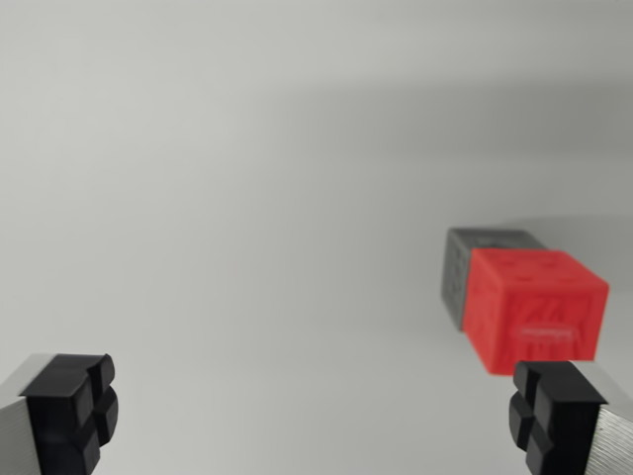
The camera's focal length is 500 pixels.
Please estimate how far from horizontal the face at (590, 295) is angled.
5°
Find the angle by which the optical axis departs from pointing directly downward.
18°
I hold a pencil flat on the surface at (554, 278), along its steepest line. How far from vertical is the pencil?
2°
